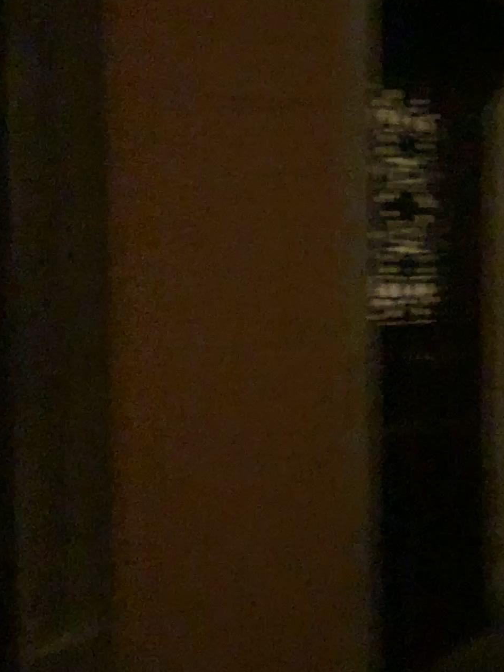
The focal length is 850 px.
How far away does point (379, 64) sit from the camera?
6.56ft

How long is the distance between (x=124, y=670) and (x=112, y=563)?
0.61 feet

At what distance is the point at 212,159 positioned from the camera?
1.55 m

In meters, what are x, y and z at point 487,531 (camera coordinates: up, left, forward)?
(-0.66, -0.79, 2.83)

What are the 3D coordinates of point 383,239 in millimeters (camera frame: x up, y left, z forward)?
(229, -313, 2011)

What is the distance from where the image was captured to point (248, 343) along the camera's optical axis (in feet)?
5.37

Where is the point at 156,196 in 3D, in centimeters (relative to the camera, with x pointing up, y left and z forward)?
(24, 16, 145)

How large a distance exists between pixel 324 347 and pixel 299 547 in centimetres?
42

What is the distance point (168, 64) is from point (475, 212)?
1.52m

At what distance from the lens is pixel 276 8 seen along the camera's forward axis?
1.66 metres

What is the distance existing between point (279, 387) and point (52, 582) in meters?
0.58

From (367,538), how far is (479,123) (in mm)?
1449

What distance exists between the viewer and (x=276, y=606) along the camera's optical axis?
1726mm

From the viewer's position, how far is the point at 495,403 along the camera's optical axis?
2.84 m

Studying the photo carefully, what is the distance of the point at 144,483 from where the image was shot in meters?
1.45

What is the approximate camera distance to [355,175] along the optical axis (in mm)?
1885

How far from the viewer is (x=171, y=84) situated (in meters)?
1.47
